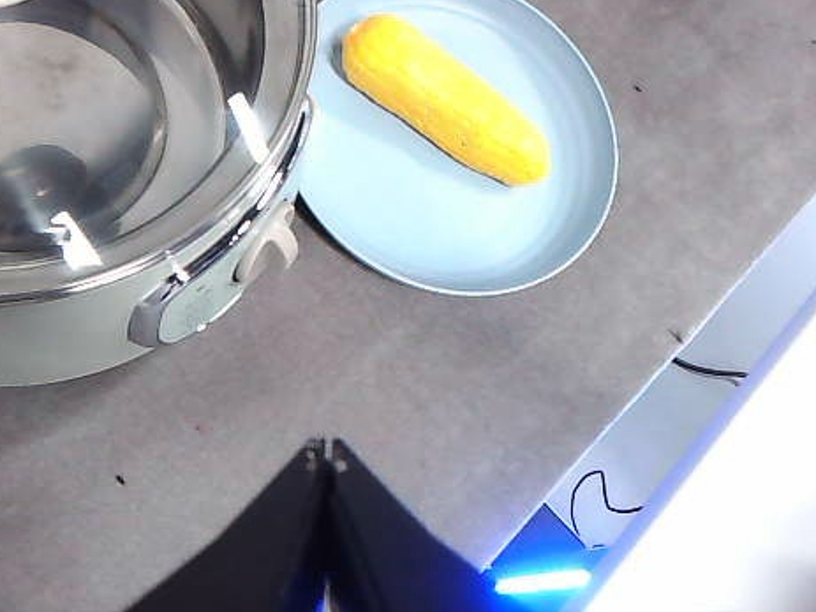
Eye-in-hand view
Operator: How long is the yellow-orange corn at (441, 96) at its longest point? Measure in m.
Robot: It comes to about 0.134 metres.
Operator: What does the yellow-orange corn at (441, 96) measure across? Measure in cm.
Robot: My estimate is 4.4 centimetres.
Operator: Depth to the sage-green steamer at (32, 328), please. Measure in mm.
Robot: Roughly 275 millimetres from the viewpoint.
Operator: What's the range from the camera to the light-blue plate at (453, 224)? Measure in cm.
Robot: Roughly 44.2 centimetres from the viewpoint.
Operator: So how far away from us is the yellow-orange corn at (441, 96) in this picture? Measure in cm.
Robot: The depth is 43.1 centimetres.
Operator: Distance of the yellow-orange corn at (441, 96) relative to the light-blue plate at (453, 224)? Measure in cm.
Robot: Straight line: 7.0 centimetres.
